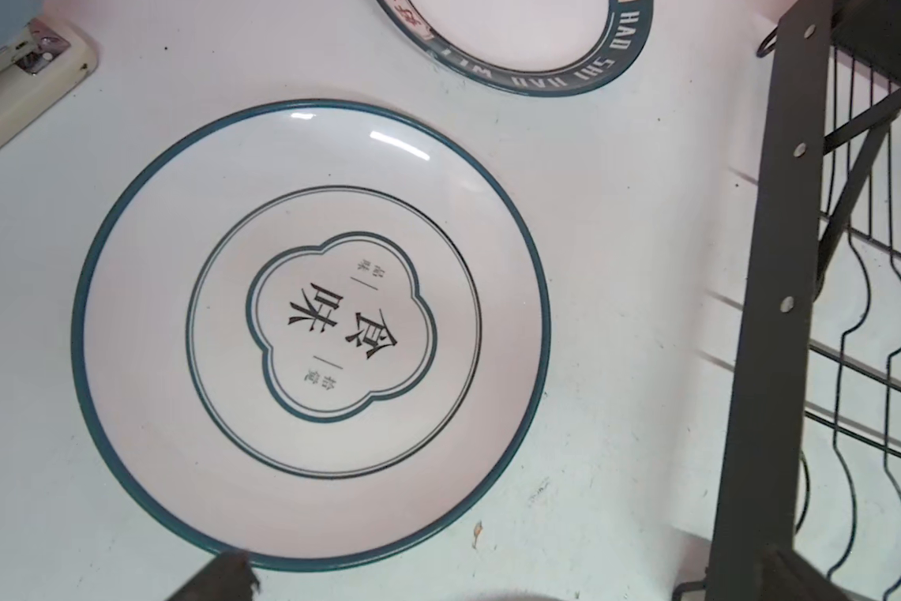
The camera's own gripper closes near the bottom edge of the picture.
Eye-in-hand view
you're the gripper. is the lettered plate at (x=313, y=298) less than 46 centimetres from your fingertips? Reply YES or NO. YES
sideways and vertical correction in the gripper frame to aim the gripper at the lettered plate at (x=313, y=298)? 8.8 centimetres to the left / 3.1 centimetres down
